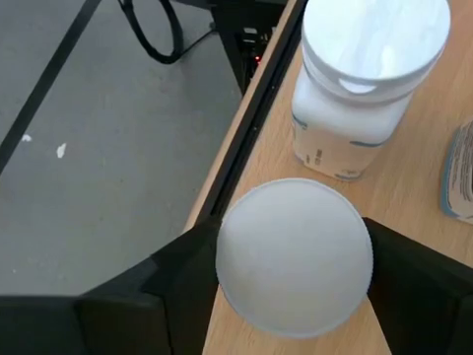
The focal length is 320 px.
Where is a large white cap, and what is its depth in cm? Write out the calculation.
Position in the image: (296, 256)
Opposite edges: (294, 178), (294, 336)
Span in pixels = 336 − 178 = 158 px
Real span ≈ 4.3 cm
Depth = focal length × real span / span in pixels = 320 × 4.3 / 158 = 8.7 cm
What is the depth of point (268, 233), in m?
0.091
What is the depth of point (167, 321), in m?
0.063
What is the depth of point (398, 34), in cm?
8.3
